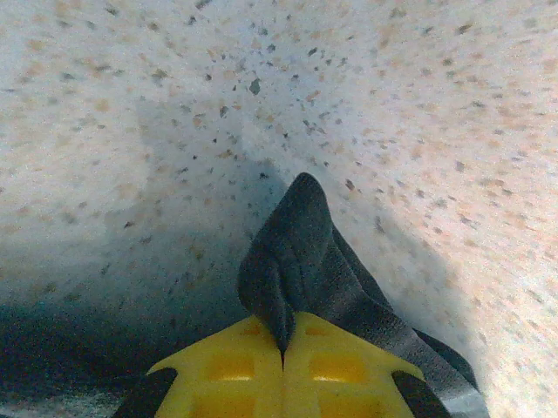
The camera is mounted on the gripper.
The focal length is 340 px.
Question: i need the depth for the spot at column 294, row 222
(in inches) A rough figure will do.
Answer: It's 4 inches away.

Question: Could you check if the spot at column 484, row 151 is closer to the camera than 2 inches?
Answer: No.

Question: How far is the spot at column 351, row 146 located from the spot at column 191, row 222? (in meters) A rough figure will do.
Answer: Straight line: 0.06 meters.

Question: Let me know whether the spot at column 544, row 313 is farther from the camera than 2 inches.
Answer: Yes.

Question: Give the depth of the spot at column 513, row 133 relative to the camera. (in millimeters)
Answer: It's about 128 millimeters away.

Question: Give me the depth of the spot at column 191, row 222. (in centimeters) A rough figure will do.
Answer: Approximately 11 centimeters.

